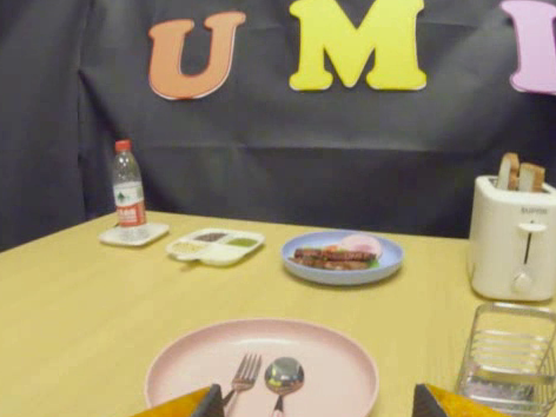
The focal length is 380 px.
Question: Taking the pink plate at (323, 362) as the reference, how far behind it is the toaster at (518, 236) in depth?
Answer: The toaster at (518, 236) is 0.080 meters farther back.

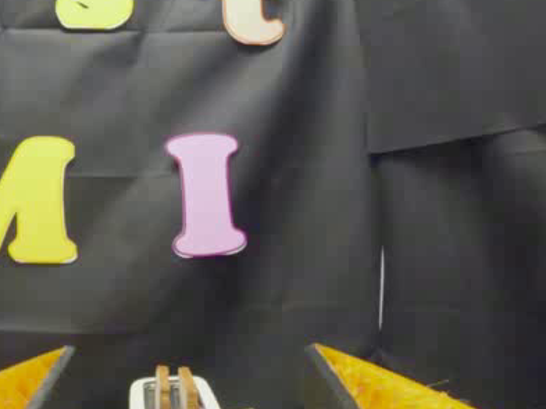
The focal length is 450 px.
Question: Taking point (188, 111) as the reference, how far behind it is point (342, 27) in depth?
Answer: Point (342, 27) is 0.159 meters farther back.

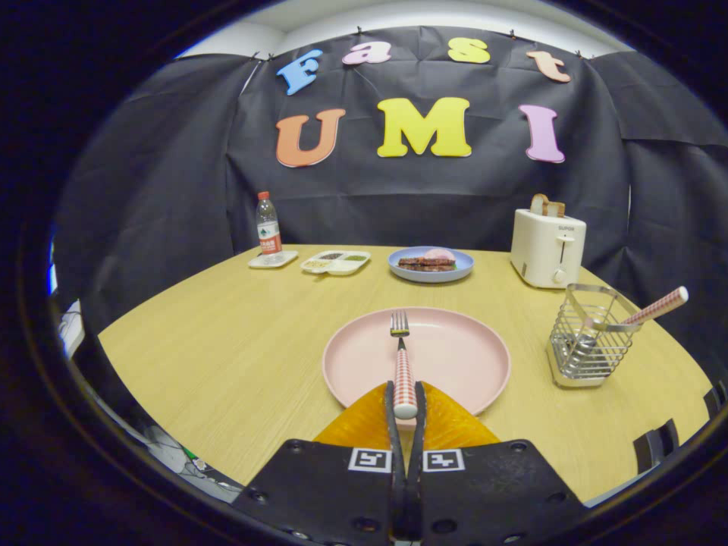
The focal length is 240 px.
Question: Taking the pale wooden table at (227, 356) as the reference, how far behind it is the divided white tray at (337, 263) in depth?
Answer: The divided white tray at (337, 263) is 0.308 meters farther back.

